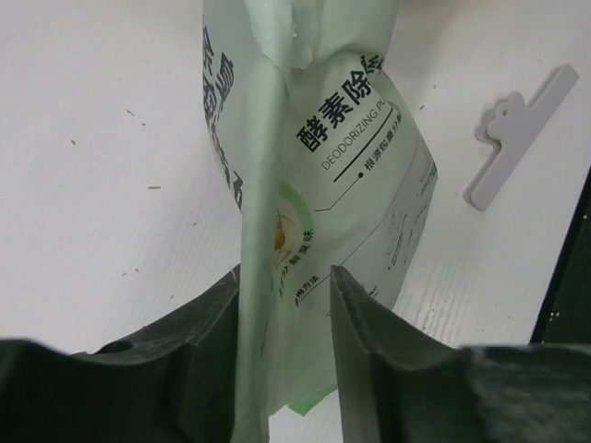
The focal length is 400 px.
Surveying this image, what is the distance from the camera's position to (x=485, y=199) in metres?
0.33

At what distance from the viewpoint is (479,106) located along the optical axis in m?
0.35

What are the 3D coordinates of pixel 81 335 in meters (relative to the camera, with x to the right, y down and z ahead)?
(-0.187, 0.100, 0.352)

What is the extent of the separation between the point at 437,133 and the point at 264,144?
275mm

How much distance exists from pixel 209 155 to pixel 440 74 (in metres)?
0.22

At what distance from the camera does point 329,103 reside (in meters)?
0.16

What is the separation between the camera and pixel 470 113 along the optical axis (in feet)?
1.15

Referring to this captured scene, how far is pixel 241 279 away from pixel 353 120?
0.276ft

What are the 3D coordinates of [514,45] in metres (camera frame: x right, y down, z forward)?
(0.199, -0.160, 0.356)

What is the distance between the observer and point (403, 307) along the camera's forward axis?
0.33m

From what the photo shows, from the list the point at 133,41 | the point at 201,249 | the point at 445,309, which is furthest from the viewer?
the point at 133,41

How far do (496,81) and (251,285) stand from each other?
0.34 metres

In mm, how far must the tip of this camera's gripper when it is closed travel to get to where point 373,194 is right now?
57

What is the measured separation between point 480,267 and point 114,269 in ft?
1.04

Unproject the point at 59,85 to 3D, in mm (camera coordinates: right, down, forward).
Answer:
(-228, -132, 392)

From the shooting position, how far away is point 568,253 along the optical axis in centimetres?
32.5

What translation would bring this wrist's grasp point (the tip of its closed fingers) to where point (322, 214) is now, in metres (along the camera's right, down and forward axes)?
(0.012, -0.021, 0.023)

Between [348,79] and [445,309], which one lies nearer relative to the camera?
[348,79]

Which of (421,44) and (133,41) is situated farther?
(133,41)

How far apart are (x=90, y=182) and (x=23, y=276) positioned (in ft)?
0.34

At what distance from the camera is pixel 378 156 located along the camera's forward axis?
0.18 m

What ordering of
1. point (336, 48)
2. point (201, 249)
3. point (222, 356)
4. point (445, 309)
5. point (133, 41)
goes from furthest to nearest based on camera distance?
1. point (133, 41)
2. point (201, 249)
3. point (445, 309)
4. point (336, 48)
5. point (222, 356)

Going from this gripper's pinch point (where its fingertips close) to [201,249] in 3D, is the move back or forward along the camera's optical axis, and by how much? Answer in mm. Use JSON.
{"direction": "forward", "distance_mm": 205}

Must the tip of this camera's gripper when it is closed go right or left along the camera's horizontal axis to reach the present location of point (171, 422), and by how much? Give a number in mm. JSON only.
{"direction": "left", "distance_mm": 21}

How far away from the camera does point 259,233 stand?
0.12 meters

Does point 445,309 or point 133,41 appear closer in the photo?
point 445,309

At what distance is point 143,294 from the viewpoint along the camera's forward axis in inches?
13.89
